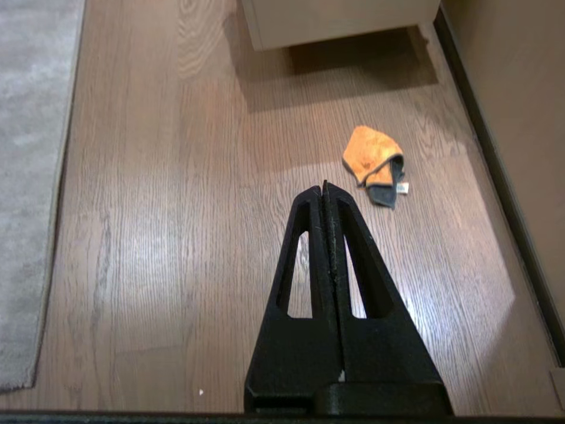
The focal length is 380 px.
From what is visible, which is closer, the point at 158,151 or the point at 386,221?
the point at 386,221

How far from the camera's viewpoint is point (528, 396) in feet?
1.979

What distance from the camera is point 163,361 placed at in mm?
677

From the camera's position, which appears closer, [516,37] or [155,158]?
[516,37]

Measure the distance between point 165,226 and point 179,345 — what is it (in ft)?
0.778

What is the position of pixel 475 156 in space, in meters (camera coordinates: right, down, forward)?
(0.402, -0.116, 0.778)

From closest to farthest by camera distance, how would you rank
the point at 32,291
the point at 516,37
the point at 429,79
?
the point at 516,37, the point at 32,291, the point at 429,79

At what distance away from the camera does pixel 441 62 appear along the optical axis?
87.7 cm

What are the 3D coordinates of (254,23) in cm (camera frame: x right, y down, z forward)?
(-5.6, -36.1, 71.8)

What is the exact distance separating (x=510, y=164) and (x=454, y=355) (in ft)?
1.174

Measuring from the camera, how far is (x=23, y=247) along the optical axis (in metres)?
0.778

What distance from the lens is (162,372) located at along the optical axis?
0.670 metres

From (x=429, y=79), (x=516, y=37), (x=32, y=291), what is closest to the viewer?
(x=516, y=37)

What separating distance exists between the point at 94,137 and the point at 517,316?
951mm

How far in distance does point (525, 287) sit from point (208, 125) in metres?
0.721

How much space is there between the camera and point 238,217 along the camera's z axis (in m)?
0.766

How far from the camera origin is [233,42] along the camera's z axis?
3.121 ft

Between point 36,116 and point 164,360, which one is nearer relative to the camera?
point 164,360

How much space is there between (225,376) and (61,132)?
672 millimetres

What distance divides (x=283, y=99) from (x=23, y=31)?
0.767m

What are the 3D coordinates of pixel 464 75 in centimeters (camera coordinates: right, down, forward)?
(38.6, -29.2, 79.1)

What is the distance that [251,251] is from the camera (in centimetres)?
73.6

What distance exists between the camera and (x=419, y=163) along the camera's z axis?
77.8cm
